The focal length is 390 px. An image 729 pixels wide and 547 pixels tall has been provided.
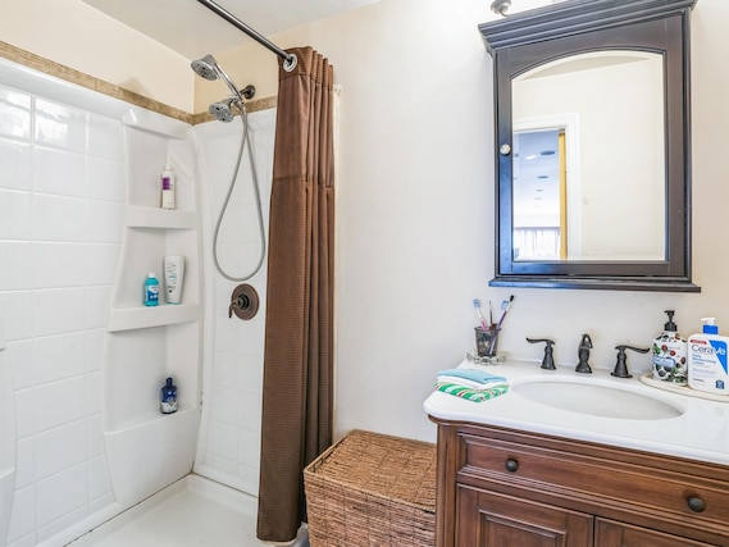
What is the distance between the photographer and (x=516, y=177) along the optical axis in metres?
1.30

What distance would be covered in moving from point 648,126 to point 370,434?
1.47 metres

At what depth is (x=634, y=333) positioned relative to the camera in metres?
1.22

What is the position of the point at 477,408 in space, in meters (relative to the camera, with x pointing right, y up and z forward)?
(0.28, -0.34, 0.96)

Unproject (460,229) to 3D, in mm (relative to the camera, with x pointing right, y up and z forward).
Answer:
(366, 166, 1458)

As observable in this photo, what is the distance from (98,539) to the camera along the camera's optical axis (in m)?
1.62

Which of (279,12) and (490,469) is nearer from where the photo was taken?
(490,469)

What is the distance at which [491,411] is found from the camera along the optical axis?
938mm

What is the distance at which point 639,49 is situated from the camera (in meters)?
1.15

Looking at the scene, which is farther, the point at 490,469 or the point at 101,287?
the point at 101,287

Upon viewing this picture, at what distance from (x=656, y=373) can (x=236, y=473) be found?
6.00ft

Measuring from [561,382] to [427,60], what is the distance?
49.9 inches

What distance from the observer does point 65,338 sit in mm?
1571

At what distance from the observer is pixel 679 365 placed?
1.09 metres

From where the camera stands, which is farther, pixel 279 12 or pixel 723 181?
pixel 279 12

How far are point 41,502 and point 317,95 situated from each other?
75.1 inches

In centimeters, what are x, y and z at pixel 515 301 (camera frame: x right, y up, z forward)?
(54, -10, 137)

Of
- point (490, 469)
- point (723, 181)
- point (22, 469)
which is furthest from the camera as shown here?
point (22, 469)

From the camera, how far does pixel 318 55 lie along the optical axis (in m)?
1.57

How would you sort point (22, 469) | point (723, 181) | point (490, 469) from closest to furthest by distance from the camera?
1. point (490, 469)
2. point (723, 181)
3. point (22, 469)

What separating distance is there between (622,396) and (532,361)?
28 centimetres

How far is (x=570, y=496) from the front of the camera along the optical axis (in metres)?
0.86

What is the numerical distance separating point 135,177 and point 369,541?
1.78 m
